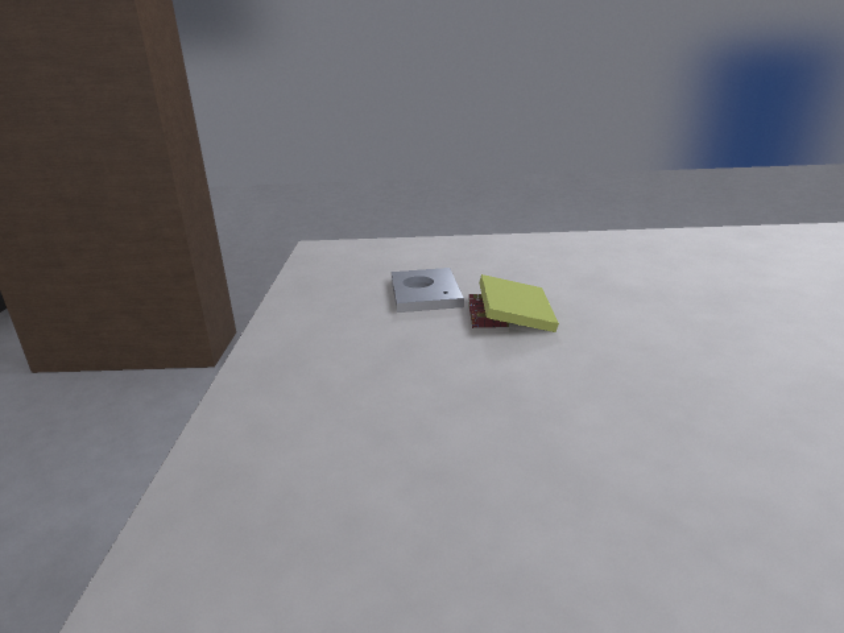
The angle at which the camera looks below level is 25 degrees.
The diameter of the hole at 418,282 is 3.7cm.
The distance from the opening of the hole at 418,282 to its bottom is 0.8cm.
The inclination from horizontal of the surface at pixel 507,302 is 15 degrees.
